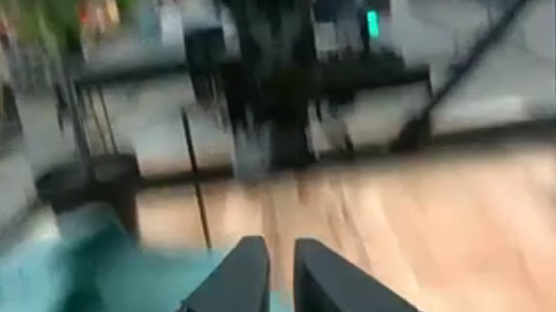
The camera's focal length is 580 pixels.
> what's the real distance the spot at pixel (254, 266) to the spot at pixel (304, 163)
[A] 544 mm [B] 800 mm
[B]
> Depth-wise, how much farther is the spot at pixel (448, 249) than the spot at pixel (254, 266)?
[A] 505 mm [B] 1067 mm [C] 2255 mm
[A]
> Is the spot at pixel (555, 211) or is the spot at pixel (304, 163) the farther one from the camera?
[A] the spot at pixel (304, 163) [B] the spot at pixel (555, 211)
[A]
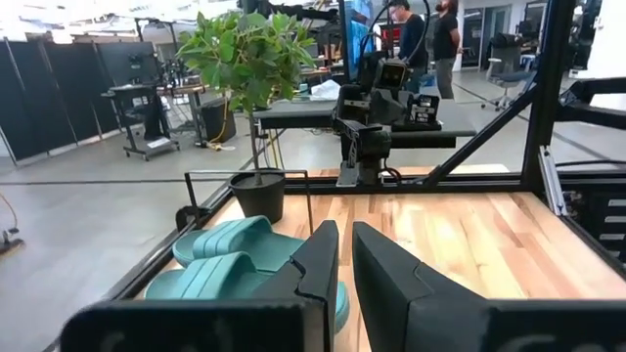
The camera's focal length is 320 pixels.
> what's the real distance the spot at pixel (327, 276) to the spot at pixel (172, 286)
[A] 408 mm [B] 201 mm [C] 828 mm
[A]
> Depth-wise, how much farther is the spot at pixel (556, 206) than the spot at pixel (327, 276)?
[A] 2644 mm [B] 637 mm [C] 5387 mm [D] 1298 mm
[B]
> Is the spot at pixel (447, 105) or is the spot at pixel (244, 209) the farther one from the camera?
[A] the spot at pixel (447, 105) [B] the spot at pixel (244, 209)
[A]
